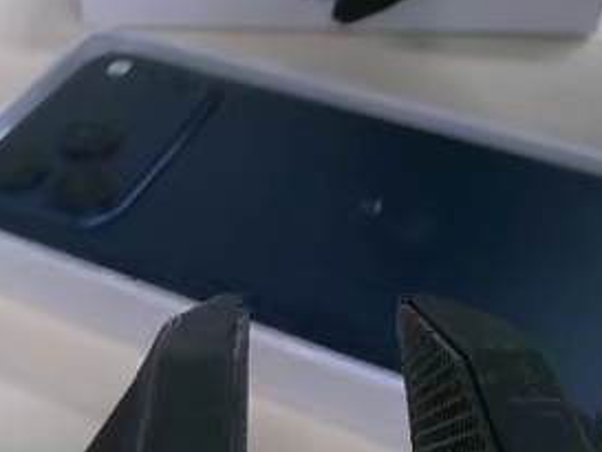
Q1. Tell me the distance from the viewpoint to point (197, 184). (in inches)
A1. It's roughly 8 in from the lens.

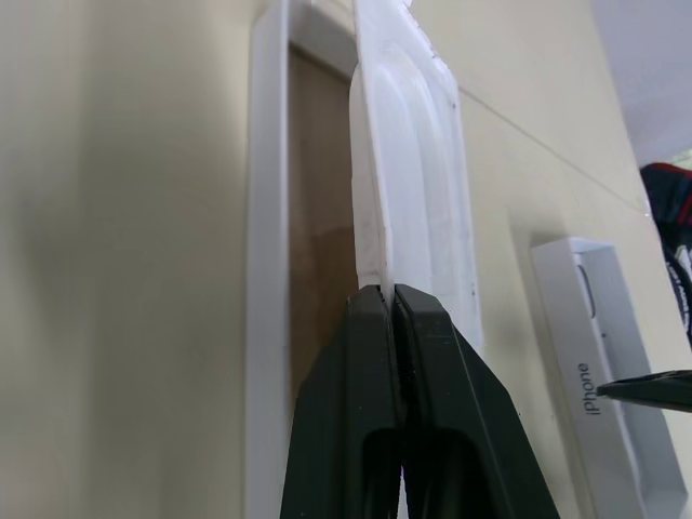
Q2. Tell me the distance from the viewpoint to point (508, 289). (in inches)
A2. It's roughly 10 in from the lens.

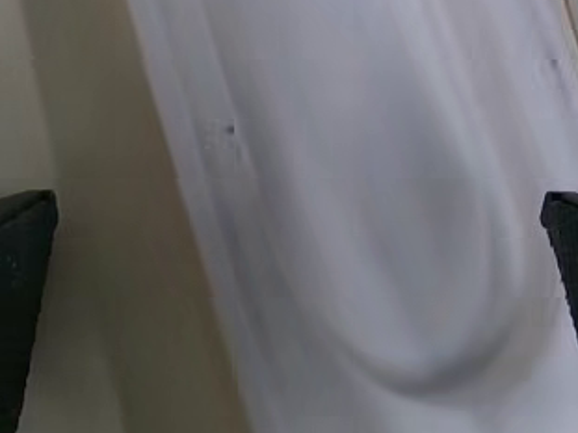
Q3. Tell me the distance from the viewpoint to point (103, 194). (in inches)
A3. It's roughly 4 in from the lens.

